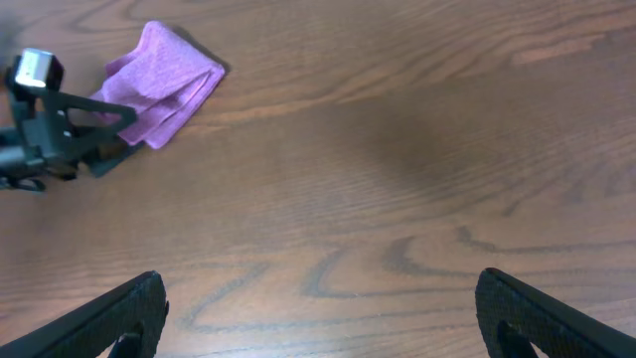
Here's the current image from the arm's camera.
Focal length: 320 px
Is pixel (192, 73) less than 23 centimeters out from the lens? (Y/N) N
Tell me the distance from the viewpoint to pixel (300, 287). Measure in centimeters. 34.0 centimeters.
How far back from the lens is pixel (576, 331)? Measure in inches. Close to 2.4 inches.
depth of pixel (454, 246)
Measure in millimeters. It's about 336 millimeters away.
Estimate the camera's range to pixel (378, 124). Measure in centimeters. Depth: 39.0 centimeters.
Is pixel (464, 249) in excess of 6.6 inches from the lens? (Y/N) Y
